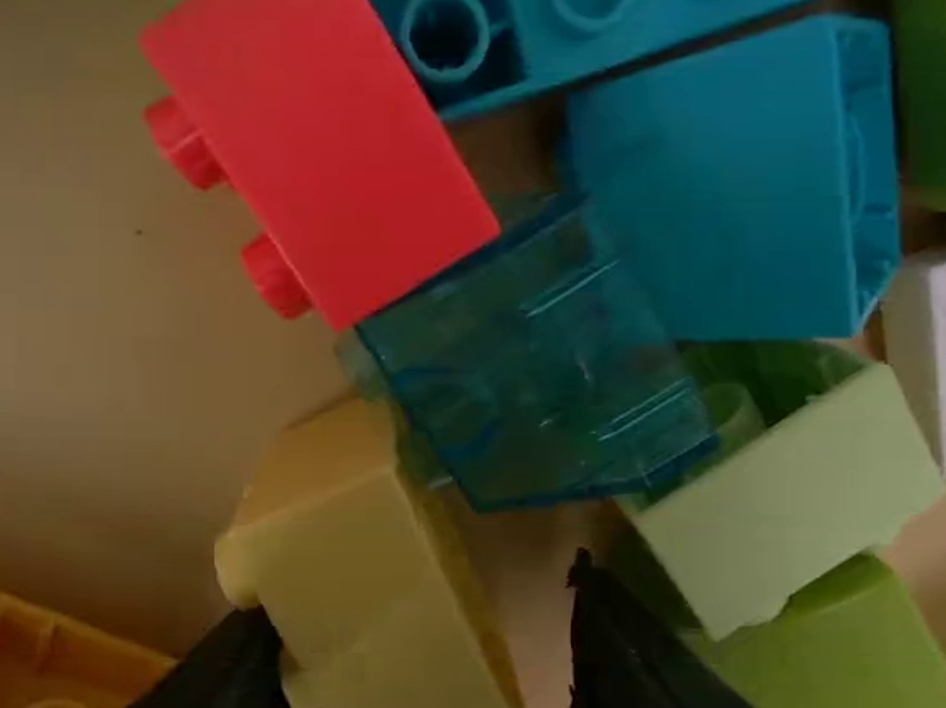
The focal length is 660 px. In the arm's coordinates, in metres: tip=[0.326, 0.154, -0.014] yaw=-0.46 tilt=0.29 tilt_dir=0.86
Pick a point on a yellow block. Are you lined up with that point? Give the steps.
Yellow block: pixel (377, 606)
Going straight down, the gripper lands at: (437, 606)
Error right in the picture ≈ -0.008 m
Error up in the picture ≈ 0.014 m
Picture right, in the arm's axes = (cos(yaw), sin(yaw)) = (cos(-0.46), sin(-0.46)) = (0.896, -0.444)
Picture up, in the arm's axes = (-sin(yaw), cos(yaw)) = (0.444, 0.896)
Move = error right * picture right + error up * picture up = -0.008 * (0.896, -0.444) + 0.014 * (0.444, 0.896) = (-0.001, 0.016) m
Goal = tip + move = (0.326, 0.154) + (-0.001, 0.016) = (0.325, 0.170) m
Distance to move = sqrt((-0.001)^2 + 0.016^2) = 0.016 m
Lined up (within 0.02 m)? 0.016 < 0.02, so yes
